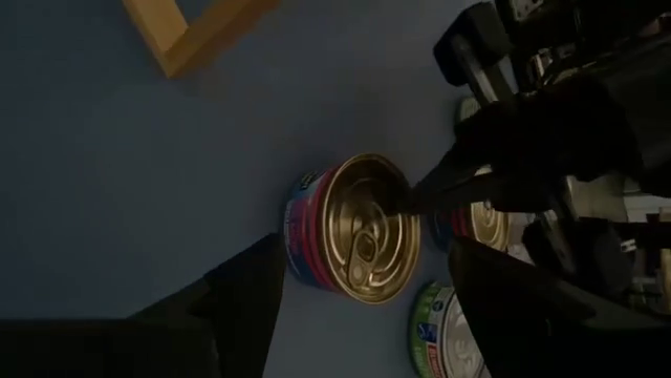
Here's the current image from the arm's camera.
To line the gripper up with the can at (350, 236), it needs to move 0.1 inches left.
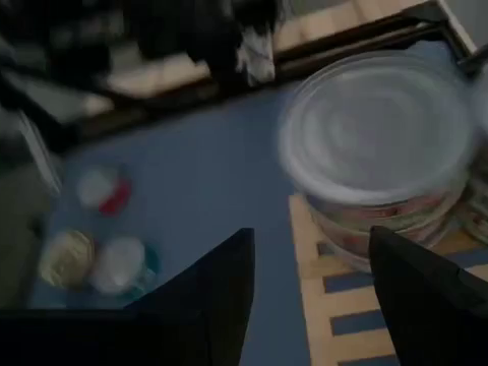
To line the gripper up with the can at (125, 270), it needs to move 8.5 inches left.
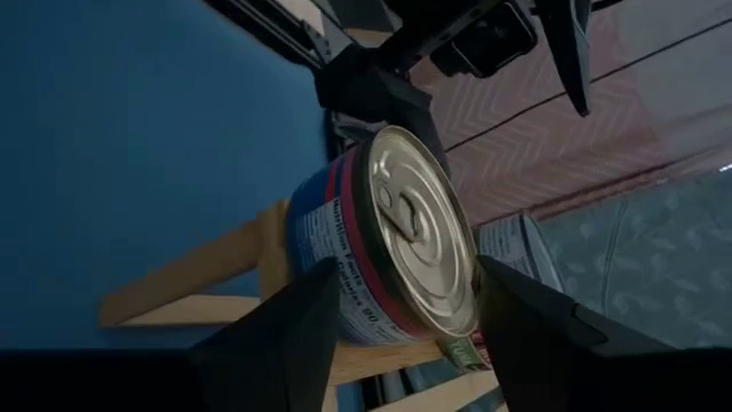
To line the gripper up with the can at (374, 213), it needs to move 0.4 inches left.
